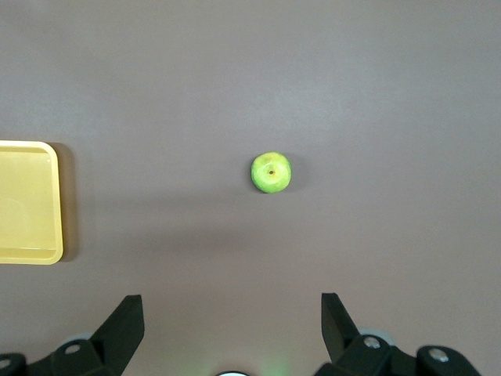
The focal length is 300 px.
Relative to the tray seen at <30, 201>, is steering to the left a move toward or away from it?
toward
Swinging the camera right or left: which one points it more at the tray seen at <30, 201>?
left
